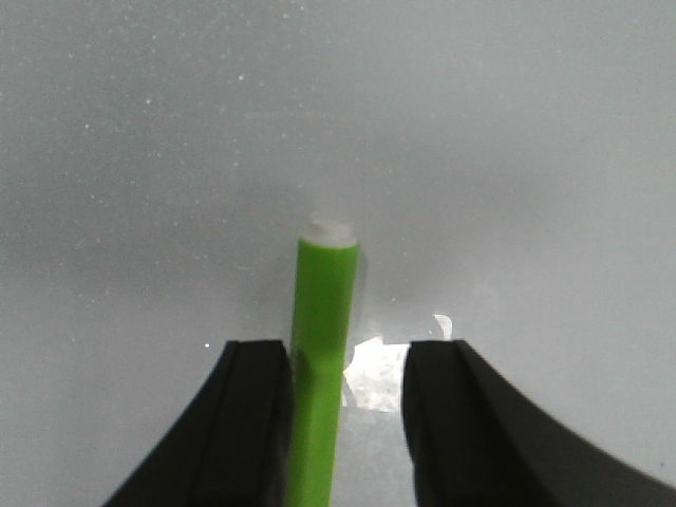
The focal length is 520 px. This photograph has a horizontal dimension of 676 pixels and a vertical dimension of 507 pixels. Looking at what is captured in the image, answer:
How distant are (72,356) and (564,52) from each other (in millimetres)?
156

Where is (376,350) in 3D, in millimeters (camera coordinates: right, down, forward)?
(12, 31, 149)

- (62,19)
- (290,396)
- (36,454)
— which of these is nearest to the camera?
(290,396)

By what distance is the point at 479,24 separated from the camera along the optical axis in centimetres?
13.4

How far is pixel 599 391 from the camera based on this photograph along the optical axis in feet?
0.508

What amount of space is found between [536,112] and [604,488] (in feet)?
0.330

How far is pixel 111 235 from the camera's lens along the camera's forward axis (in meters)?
0.140

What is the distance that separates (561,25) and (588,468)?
0.111 m

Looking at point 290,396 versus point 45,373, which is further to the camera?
point 45,373

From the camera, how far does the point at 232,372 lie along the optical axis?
9.6cm

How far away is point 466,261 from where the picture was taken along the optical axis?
146 millimetres

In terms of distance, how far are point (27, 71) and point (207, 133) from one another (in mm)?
46

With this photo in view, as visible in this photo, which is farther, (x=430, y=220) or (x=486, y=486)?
(x=430, y=220)

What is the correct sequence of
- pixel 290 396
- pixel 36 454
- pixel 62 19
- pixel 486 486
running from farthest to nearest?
pixel 36 454 > pixel 62 19 > pixel 290 396 > pixel 486 486

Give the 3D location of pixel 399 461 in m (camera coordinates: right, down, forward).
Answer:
(0.019, 0.066, 0.156)

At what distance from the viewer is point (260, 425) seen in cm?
8.1

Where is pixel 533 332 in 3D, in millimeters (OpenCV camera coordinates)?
(57, 26, 150)

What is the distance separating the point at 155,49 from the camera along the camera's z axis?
0.433 ft

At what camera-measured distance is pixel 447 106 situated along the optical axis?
13.8 cm

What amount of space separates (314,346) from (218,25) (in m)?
0.085

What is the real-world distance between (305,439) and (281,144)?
79mm

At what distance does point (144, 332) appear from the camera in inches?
5.74
